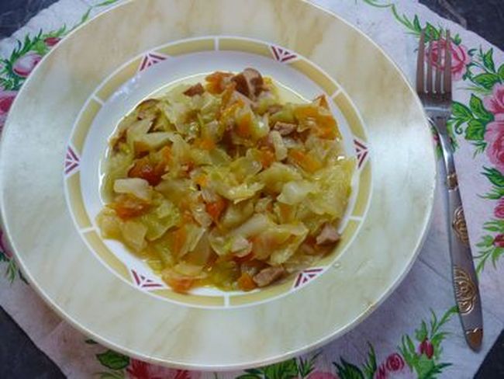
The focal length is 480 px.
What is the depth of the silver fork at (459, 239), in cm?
28.1
